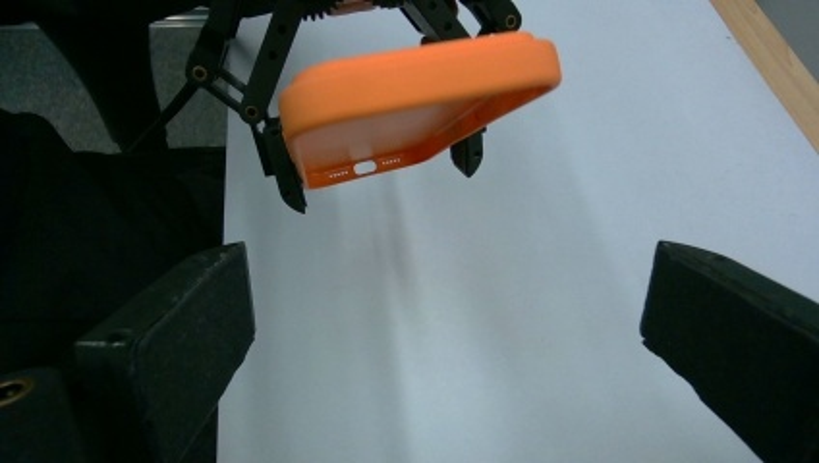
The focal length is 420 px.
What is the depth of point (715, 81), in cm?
40.1
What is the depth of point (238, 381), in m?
0.235
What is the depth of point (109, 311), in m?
0.258
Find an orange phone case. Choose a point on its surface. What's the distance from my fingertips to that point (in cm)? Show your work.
Where the fingertips would meet: at (442, 255), depth ~ 11.2 cm
Orange phone case: at (377, 110), depth ~ 10.1 cm
Forward = object depth - fingertip depth = 10.1 - 11.2 = -1.1 cm
Right of the fingertips ~ -1.6 cm
Down from the fingertips ~ -3.5 cm
Distance = sqrt(forward**2 + right**2 + down**2) = sqrt((-1.1)**2 + (-1.6)**2 + (-3.5)**2) = 4.0 cm
